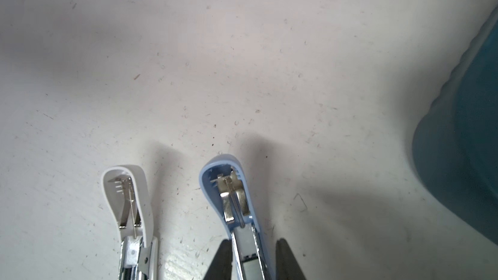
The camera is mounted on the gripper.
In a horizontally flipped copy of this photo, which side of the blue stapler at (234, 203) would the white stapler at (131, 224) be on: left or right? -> right
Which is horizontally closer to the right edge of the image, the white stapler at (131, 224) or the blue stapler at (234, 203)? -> the blue stapler
